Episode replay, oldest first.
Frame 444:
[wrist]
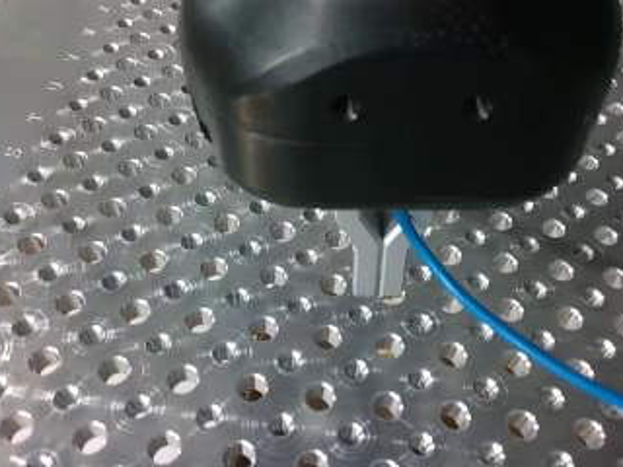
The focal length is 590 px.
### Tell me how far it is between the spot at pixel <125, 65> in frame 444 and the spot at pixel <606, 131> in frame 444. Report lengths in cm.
21.4

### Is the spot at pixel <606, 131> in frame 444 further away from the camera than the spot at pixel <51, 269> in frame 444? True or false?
True

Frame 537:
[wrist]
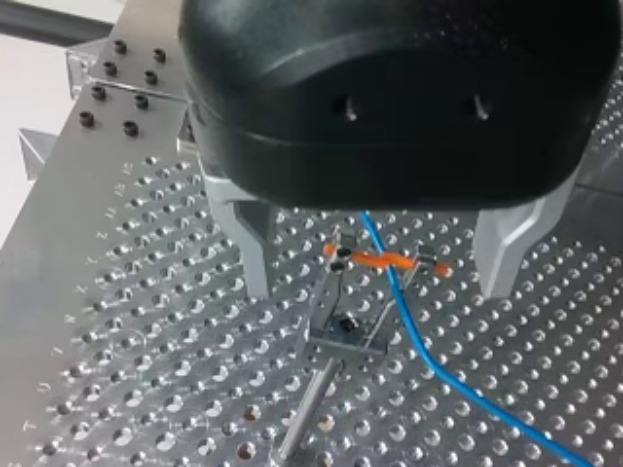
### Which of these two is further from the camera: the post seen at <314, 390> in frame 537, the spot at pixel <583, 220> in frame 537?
spot at pixel <583, 220> in frame 537

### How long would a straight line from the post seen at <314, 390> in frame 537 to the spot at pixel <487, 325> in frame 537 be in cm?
18.1

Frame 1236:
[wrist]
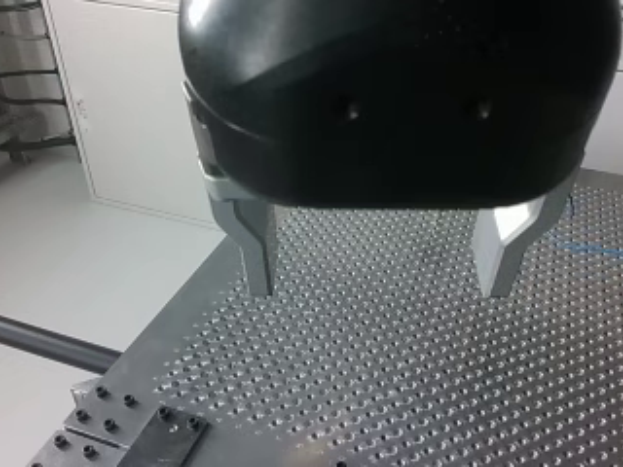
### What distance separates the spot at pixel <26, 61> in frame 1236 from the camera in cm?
217.9

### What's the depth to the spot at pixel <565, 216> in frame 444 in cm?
22.6

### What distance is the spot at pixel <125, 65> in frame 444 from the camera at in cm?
26.7

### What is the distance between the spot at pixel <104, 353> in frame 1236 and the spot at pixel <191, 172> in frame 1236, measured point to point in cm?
126.3

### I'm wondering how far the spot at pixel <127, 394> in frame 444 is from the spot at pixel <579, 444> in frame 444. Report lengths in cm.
13.2

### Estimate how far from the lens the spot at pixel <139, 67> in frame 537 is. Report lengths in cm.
47.0

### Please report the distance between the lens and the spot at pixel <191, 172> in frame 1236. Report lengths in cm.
187.3

